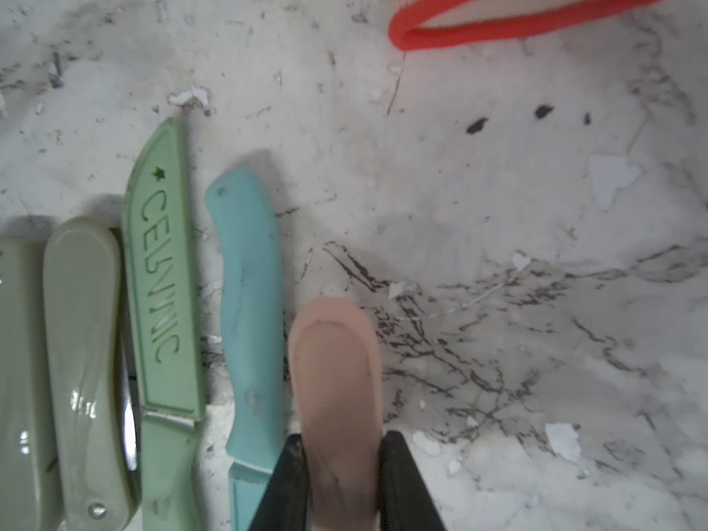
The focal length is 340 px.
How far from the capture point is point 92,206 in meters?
0.103

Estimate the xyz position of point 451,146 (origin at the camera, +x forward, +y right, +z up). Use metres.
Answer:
(0.104, 0.029, 0.033)

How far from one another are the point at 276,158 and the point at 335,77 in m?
0.028

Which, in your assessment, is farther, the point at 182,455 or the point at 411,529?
the point at 182,455

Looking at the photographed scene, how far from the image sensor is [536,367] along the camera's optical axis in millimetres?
113

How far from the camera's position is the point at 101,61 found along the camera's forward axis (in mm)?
97

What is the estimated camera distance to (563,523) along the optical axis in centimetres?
12.2

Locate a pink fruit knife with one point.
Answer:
[337,369]

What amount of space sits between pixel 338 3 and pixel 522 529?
168mm

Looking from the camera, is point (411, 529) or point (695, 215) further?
point (695, 215)

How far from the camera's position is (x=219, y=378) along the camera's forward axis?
11.1cm

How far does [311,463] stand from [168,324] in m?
0.058

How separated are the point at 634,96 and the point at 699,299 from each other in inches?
2.43

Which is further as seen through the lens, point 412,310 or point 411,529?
point 412,310

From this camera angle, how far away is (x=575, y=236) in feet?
0.356

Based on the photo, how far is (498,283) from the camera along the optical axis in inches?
4.32

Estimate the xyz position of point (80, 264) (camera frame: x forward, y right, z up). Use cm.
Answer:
(9.5, -7.9, 0.0)

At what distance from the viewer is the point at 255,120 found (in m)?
0.101
